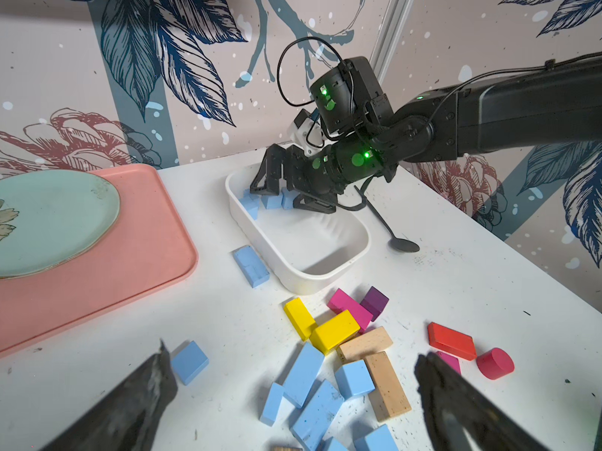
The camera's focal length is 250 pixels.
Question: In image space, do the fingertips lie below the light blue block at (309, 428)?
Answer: no

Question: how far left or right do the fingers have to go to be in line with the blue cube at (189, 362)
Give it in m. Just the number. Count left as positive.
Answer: 0.113

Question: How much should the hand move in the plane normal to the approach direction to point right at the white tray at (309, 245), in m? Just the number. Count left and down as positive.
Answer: [-0.032, 0.151]

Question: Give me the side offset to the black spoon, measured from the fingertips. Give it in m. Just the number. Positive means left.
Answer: -0.208

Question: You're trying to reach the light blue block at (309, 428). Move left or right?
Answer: right

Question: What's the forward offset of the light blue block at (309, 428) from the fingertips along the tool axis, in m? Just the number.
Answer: 0.080

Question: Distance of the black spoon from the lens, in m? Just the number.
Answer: 0.476

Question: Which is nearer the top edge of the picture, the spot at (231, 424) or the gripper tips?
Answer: the gripper tips

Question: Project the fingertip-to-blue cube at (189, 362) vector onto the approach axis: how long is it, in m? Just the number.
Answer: 0.121

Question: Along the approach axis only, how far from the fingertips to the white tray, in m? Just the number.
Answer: 0.318

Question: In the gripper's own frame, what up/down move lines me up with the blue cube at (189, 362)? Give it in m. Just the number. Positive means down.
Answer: 0.169

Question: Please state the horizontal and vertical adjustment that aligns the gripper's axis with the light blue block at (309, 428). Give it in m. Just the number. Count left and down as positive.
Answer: [-0.019, 0.209]

